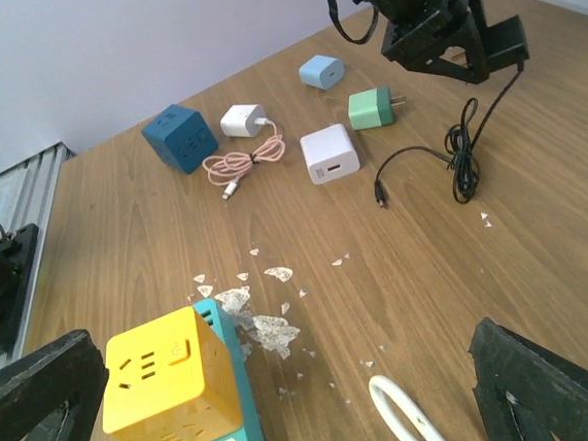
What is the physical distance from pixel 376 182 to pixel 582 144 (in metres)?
0.173

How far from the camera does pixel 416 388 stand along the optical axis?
26.0 cm

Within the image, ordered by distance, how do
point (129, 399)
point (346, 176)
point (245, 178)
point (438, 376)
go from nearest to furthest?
point (129, 399) → point (438, 376) → point (346, 176) → point (245, 178)

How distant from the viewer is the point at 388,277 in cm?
31.9

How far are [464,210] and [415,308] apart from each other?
9.8 centimetres

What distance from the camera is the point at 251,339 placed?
32.3 centimetres

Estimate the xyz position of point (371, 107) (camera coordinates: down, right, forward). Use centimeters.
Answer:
(-12.0, 8.2, 42.6)

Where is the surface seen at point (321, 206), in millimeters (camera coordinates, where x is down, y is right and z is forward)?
(-14, 27, 393)

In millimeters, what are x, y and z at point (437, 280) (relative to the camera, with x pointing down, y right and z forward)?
(45, 107, 304)

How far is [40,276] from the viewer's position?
18.54 inches

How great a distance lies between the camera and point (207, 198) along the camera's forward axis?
46.2 centimetres

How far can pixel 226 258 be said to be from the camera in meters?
0.390

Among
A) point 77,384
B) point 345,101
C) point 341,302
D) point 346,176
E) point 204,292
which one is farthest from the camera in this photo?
point 345,101

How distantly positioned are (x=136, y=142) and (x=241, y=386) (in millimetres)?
456

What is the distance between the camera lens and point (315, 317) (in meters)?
0.318

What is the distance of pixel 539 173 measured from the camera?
0.335 m

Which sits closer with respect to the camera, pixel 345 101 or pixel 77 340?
pixel 77 340

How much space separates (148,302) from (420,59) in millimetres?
337

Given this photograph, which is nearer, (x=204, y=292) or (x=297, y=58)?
(x=204, y=292)

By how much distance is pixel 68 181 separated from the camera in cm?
60.6

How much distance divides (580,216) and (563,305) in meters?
0.077

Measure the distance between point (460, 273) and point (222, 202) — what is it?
0.257 m

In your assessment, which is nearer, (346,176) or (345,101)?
(346,176)
